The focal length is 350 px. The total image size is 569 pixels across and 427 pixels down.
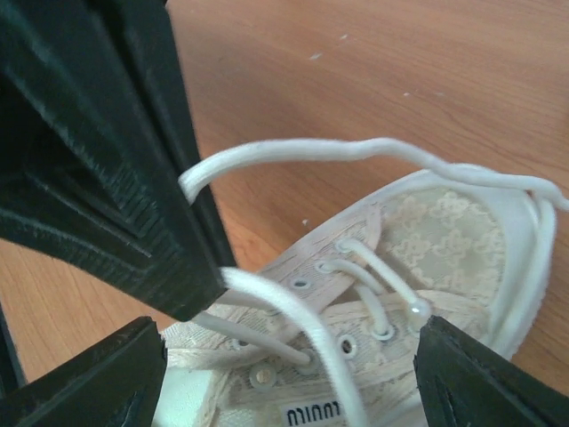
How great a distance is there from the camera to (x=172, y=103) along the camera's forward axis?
0.09m

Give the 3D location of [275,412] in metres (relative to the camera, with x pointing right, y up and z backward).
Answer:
(-0.003, -0.069, -0.120)

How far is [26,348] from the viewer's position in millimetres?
212

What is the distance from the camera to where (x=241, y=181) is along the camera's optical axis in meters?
0.26

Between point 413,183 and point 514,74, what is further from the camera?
point 514,74

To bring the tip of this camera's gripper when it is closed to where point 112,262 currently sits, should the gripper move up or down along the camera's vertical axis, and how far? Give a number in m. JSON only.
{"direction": "up", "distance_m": 0.023}

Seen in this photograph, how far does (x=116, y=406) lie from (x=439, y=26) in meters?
0.38

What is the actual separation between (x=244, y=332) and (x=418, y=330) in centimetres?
6.4

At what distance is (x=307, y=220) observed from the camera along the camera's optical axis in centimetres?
22.8

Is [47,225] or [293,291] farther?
[293,291]

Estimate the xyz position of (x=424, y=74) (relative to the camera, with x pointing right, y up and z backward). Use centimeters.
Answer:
(11.6, 11.5, -28.7)

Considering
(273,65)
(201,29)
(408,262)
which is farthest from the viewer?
(201,29)

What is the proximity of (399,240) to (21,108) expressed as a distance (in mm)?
148

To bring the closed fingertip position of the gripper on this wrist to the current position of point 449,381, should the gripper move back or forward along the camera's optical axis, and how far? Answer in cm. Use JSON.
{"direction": "back", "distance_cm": 1.9}

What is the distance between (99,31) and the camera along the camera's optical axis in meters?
0.07

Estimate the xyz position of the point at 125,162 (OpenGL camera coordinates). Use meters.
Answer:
(-0.031, 0.010, -0.067)

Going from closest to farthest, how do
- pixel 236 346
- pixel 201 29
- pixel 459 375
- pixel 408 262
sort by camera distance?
pixel 459 375 → pixel 236 346 → pixel 408 262 → pixel 201 29

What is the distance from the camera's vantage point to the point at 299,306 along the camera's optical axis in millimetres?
83

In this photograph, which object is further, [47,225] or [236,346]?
[236,346]

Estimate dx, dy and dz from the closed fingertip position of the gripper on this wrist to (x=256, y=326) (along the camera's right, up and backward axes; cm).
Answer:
(-1.2, -0.9, -3.4)

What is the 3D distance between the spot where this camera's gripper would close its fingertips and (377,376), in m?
0.05

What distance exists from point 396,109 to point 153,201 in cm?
24.2

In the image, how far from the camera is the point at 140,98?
82 millimetres

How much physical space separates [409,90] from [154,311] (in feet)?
0.82

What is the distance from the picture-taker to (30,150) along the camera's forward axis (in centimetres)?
8.6

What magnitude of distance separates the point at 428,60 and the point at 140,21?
0.28m

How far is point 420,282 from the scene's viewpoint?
155 millimetres
